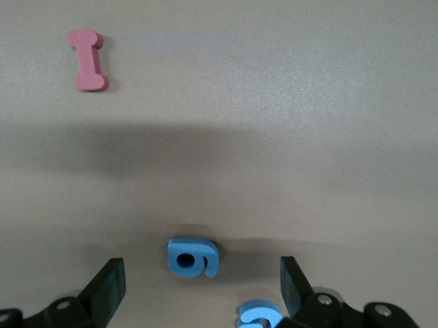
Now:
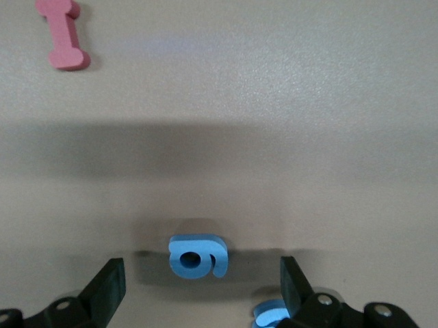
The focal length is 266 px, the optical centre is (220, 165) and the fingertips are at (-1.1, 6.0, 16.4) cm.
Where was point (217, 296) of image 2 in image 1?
[207, 294]
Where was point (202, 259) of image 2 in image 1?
[196, 260]
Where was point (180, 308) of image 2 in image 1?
[174, 303]
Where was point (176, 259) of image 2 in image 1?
[173, 259]
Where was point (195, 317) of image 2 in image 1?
[187, 311]
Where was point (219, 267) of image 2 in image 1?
[210, 268]
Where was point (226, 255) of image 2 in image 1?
[217, 258]
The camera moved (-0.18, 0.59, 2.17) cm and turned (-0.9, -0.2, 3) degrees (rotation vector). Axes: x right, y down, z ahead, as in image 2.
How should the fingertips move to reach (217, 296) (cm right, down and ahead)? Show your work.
Same point in image 1: (207, 294)
Lens distortion: small
Without the rotation = (207, 294) rotated by (0.9, 0.2, -3) degrees = (215, 289)
Disparity in y = 289 - 296 = -7 px, too small to triangulate
Depth by eye ~ 15.7 cm
Right of the camera ~ -0.2 cm
Down from the camera ~ 7.9 cm
Offset = (right, down, depth) - fingertips = (-0.2, 7.9, 15.7) - (-1.1, 6.0, 16.4) = (0.9, 1.9, -0.7) cm
If I closed now, would that point be between the fingertips? no
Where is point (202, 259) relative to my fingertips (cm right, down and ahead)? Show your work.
Same point in image 1: (196, 260)
Lens distortion: small
Without the rotation = (196, 260) rotated by (0.9, 0.2, -3) degrees = (202, 256)
Disparity in y = 256 - 259 = -3 px, too small to triangulate
Depth by eye ~ 14.5 cm
Right of the camera = (x - centre x) * depth / focal length = (202 - 220) * 14.5 / 266 = -1.0 cm
Down from the camera = (y - centre y) * depth / focal length = (259 - 165) * 14.5 / 266 = 5.1 cm
Offset = (right, down, depth) - fingertips = (-1.0, 5.1, 14.5) - (-1.1, 6.0, 16.4) = (0.1, -0.9, -1.9) cm
If I closed now, would that point be between the fingertips? maybe
